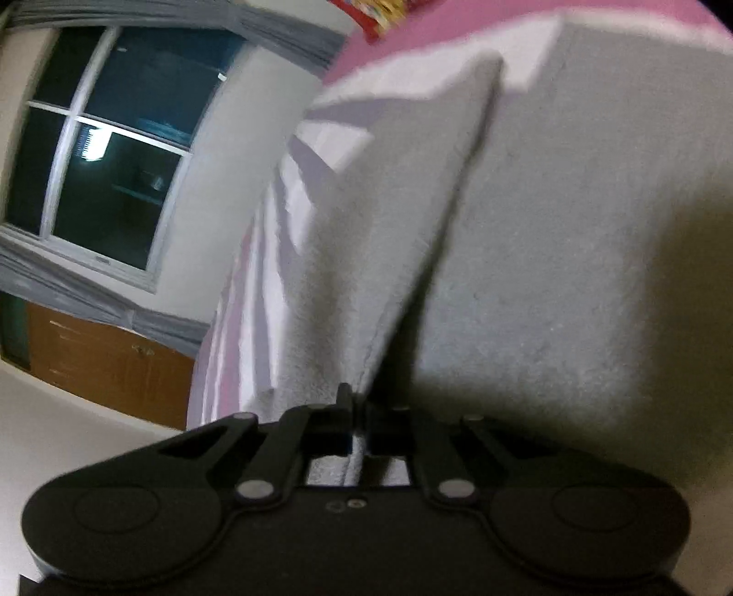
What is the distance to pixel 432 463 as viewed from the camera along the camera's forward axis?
66mm

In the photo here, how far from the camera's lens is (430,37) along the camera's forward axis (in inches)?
9.93

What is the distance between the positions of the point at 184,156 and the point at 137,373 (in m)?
1.54

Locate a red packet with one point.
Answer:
[380, 14]

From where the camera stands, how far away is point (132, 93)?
4.176ft

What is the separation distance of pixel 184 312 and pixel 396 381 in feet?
6.99

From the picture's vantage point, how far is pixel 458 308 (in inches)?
5.37

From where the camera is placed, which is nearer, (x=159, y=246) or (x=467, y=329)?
(x=467, y=329)

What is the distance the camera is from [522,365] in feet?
0.34

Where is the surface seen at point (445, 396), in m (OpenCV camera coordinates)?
(0.036, 0.030, 0.125)

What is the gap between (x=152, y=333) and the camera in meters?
1.79

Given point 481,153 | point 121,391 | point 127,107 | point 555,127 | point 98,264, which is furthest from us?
point 121,391

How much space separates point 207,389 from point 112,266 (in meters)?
1.57

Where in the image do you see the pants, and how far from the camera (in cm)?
(549, 229), 10.5 cm

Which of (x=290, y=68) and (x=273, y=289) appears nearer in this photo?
(x=273, y=289)

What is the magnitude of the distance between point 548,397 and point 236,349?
547mm

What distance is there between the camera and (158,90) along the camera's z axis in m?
1.32

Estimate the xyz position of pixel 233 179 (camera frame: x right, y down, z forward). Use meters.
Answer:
(-0.663, -0.781, 1.669)

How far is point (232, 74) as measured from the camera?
4.483 ft
